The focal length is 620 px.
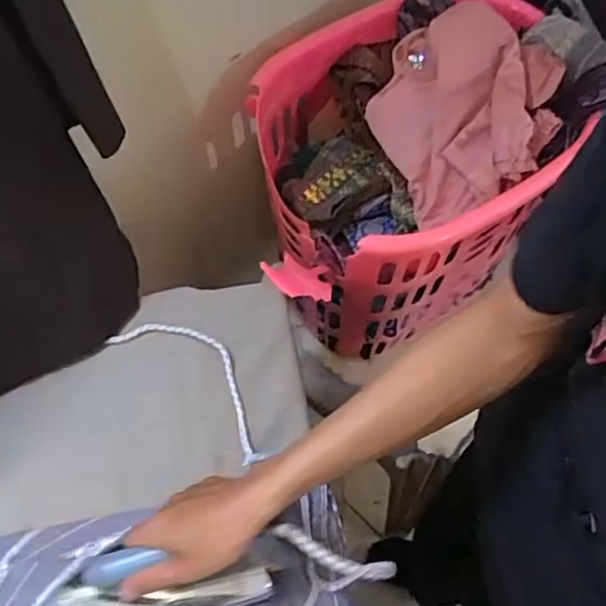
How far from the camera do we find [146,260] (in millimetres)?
1147

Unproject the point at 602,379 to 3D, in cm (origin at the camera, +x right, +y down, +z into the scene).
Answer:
(20.4, 5.2, 41.3)

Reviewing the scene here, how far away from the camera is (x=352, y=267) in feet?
2.597

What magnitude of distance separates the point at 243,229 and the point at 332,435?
77.7cm

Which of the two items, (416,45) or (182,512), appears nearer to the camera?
(182,512)

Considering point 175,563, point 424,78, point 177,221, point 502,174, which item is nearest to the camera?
point 175,563

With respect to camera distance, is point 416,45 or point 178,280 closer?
point 416,45

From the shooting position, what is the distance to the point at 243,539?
46.7cm

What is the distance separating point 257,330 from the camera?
2.370 feet

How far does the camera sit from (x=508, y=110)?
2.369ft

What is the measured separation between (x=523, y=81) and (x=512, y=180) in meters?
0.115

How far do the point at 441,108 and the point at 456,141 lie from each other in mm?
43

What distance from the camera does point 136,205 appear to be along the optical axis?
3.449ft

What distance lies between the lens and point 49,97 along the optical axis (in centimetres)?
53.9

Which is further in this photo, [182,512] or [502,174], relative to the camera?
[502,174]

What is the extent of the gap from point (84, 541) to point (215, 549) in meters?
0.191

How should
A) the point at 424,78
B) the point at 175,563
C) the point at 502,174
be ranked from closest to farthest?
1. the point at 175,563
2. the point at 502,174
3. the point at 424,78

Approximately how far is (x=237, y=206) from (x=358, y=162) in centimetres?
33.2

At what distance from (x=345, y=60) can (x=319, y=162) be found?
13.6 centimetres

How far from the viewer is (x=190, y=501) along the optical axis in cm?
49.4

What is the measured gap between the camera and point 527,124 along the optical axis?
719 millimetres

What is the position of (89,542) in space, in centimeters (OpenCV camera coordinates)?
(-20.1, 22.7, 58.8)

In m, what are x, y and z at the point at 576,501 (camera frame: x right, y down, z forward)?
(0.209, 0.152, 0.461)
